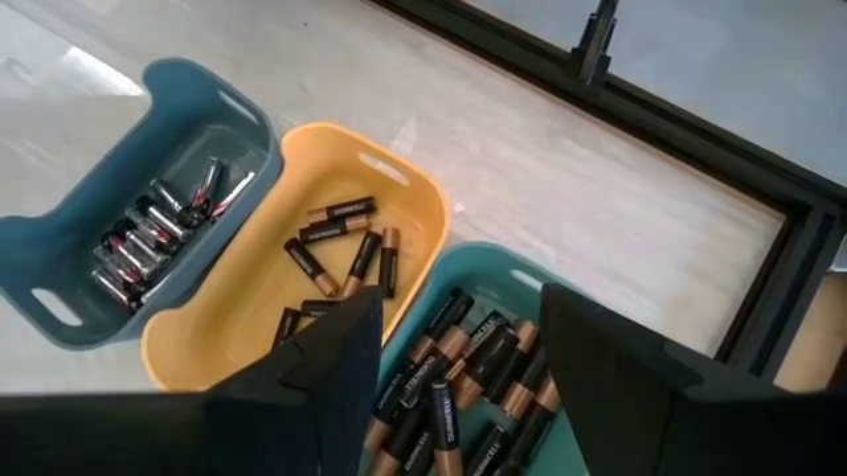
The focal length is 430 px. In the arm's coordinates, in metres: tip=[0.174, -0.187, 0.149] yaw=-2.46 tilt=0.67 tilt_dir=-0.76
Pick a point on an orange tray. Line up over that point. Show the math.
Orange tray: at (338, 251)
Going straight down, the gripper lands at: (466, 342)
Offset right in the picture ≈ -0.078 m
Offset up in the picture ≈ 0.056 m
Picture right, in the arm's axes = (cos(yaw), sin(yaw)) = (cos(-2.46), sin(-2.46)) = (-0.777, -0.630)
Picture up, in the arm's axes = (-sin(yaw), cos(yaw)) = (0.630, -0.777)
Move = offset right · picture right + offset up · picture up = -0.078 · (-0.777, -0.630) + 0.056 · (0.630, -0.777) = (0.096, 0.006) m
Goal = tip + move = (0.174, -0.187) + (0.096, 0.006) = (0.270, -0.181) m
Length of the move = √(0.096² + 0.006²) = 0.096 m
Lined up already (within 0.02 m)? 0.096 ≥ 0.02, so no
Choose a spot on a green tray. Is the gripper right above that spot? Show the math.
Green tray: at (463, 370)
Going straight down, the gripper lands at: (466, 342)
Offset right in the picture ≈ -0.001 m
Offset up in the picture ≈ -0.014 m
Picture right, in the arm's axes = (cos(yaw), sin(yaw)) = (cos(-2.46), sin(-2.46)) = (-0.777, -0.630)
Picture up, in the arm's axes = (-sin(yaw), cos(yaw)) = (0.630, -0.777)
Move = offset right · picture right + offset up · picture up = -0.001 · (-0.777, -0.630) + (-0.014) · (0.630, -0.777) = (-0.008, 0.012) m
Goal = tip + move = (0.174, -0.187) + (-0.008, 0.012) = (0.166, -0.175) m
Length of the move = √((-0.008)² + 0.012²) = 0.014 m
Lined up (within 0.02 m)? 0.014 < 0.02, so yes
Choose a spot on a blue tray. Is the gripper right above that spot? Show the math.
Blue tray: at (147, 230)
Going straight down, the gripper lands at: (466, 342)
Offset right in the picture ≈ -0.202 m
Offset up in the picture ≈ 0.070 m
Picture right, in the arm's axes = (cos(yaw), sin(yaw)) = (cos(-2.46), sin(-2.46)) = (-0.777, -0.630)
Picture up, in the arm's axes = (-sin(yaw), cos(yaw)) = (0.630, -0.777)
Move = offset right · picture right + offset up · picture up = -0.202 · (-0.777, -0.630) + 0.070 · (0.630, -0.777) = (0.201, 0.073) m
Goal = tip + move = (0.174, -0.187) + (0.201, 0.073) = (0.375, -0.114) m
Length of the move = √(0.201² + 0.073²) = 0.214 m
Lined up (within 0.02 m)? 0.214 ≥ 0.02, so no
